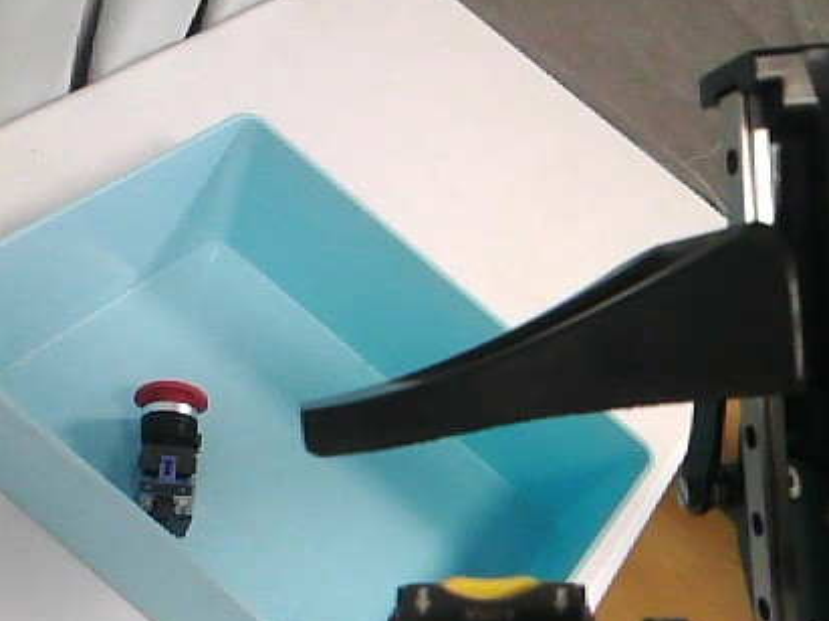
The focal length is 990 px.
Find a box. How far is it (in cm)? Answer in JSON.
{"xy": [224, 271], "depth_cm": 62.6}
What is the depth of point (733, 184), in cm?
16.0
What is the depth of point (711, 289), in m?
0.146
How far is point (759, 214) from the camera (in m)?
0.156
